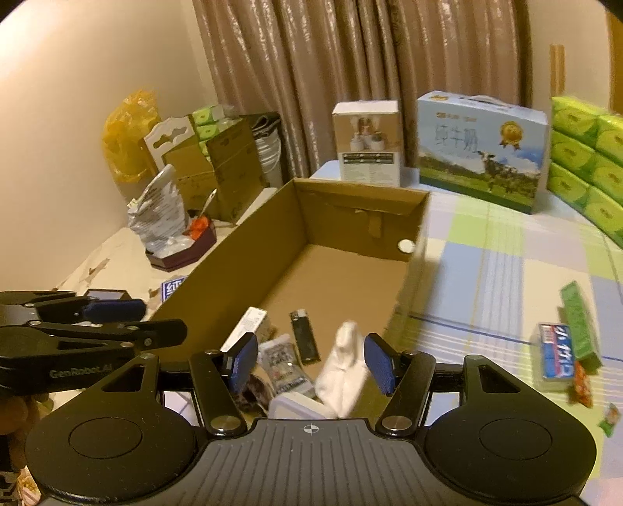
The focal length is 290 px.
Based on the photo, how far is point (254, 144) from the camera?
1.361 m

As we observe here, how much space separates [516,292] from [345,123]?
1.460ft

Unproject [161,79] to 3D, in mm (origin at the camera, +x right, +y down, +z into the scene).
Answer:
(-903, -1144, 1307)

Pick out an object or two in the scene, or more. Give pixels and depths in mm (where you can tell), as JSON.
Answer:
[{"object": "green box", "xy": [578, 323]}, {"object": "white cloth", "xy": [343, 373], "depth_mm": 266}, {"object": "blue pack", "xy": [555, 350], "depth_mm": 245}]

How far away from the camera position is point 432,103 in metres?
0.477

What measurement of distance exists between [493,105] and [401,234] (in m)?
0.356

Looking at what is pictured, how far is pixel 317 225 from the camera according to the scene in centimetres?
47.9

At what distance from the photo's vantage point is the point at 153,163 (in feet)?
3.903

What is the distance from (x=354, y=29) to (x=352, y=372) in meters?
1.472

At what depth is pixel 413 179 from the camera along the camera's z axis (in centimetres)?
63.4

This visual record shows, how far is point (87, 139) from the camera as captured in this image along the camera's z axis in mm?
1052

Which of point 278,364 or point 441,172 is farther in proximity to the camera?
point 441,172

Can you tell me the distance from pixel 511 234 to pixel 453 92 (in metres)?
1.023

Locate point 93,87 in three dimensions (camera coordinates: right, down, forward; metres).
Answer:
(-1.129, -0.943, 0.962)

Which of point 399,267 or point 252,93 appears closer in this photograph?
point 399,267

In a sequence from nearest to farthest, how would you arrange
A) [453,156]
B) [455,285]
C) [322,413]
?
[322,413]
[455,285]
[453,156]

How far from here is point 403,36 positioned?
0.987 m

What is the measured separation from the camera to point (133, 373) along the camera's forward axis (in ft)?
0.243
